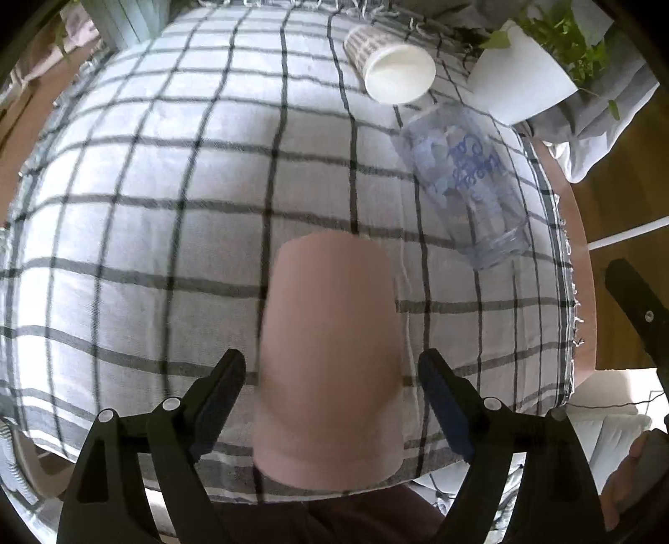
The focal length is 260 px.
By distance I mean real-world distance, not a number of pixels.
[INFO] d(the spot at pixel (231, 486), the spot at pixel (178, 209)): 7.3 in
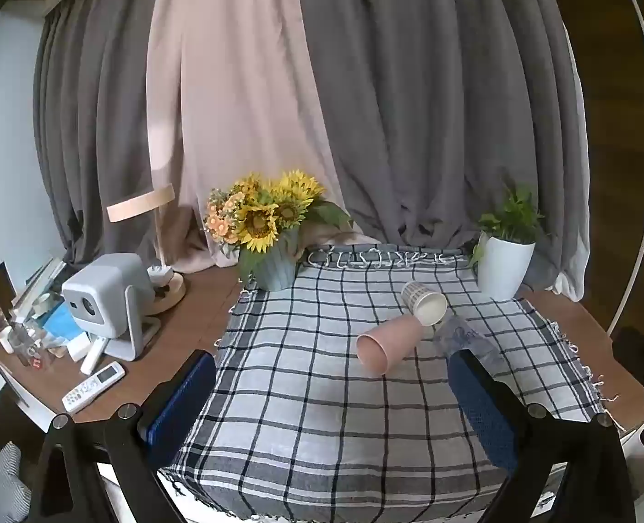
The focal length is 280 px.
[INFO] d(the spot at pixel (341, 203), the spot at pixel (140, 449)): 29.9 in
